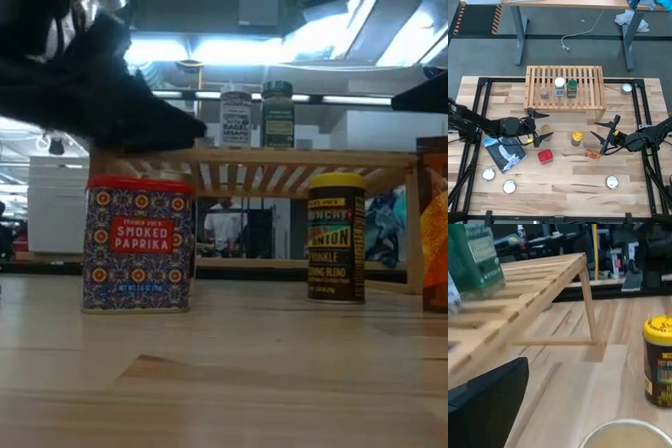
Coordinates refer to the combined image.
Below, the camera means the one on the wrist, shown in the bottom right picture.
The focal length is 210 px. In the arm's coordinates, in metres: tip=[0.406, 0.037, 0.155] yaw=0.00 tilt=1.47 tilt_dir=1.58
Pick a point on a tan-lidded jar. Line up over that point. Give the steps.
Tan-lidded jar: at (627, 436)
Going straight down, the gripper lands at: (611, 429)
Error right in the picture ≈ 0.010 m
Error up in the picture ≈ 0.000 m
Picture right, in the arm's axes = (cos(yaw), sin(yaw)) = (cos(0.00), sin(0.00)) = (1.000, 0.000)
Picture up, in the arm's axes = (-sin(yaw), cos(yaw)) = (0.000, 1.000)
Move = error right · picture right + error up · picture up = 0.010 · (1.000, 0.000) + 0.000 · (0.000, 1.000) = (0.010, 0.000) m
New position = tip + move = (0.406, 0.037) + (0.010, 0.000) = (0.416, 0.037) m
Length of the move = √(0.010² + 0.000²) = 0.010 m
Lined up before moving (within 0.02 m)? 0.010 < 0.02, so yes
